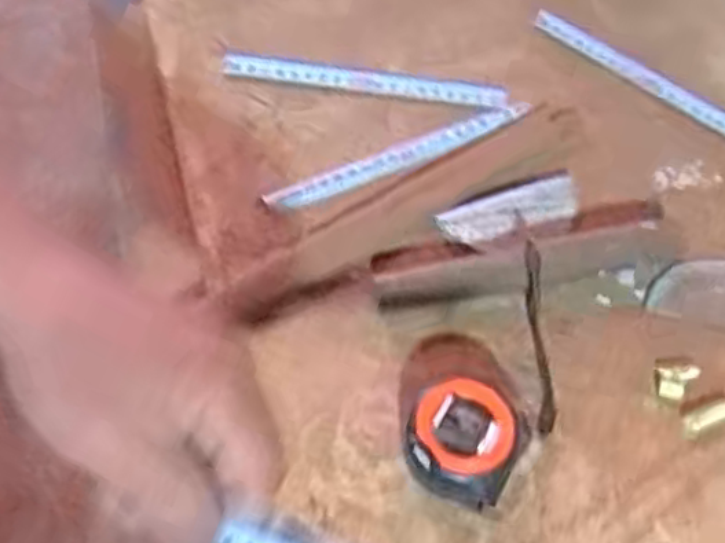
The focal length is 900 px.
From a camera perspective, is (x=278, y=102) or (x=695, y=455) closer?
(x=695, y=455)

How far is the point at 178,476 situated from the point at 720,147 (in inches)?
17.80

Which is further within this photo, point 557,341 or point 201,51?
point 201,51

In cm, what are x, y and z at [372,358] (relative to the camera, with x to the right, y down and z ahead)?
(0.6, 4.9, 51.4)

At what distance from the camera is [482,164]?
0.597 m

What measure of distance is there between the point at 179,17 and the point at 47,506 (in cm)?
85.5

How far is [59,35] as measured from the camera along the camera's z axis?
5.939 ft

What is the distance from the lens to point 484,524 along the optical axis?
1.524 ft

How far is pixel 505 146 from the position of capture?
1.981 ft

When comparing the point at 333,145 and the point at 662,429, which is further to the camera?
the point at 333,145

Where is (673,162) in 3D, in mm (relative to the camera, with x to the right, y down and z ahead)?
(210, -73, 598)

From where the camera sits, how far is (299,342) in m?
0.515

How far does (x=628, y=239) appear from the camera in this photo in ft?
1.793

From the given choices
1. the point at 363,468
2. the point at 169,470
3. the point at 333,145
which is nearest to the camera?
the point at 169,470

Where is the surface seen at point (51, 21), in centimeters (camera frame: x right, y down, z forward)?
(-61.0, -49.3, 180.7)

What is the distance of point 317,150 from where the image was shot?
59.6 centimetres

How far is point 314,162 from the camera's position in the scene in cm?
59.2

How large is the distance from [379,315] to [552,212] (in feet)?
0.439

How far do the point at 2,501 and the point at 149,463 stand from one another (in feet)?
3.496

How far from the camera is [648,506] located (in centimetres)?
47.6

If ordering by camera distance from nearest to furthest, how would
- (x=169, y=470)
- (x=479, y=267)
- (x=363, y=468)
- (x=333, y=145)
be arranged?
(x=169, y=470)
(x=363, y=468)
(x=479, y=267)
(x=333, y=145)

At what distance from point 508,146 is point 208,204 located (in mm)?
202

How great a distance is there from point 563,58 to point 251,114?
231mm
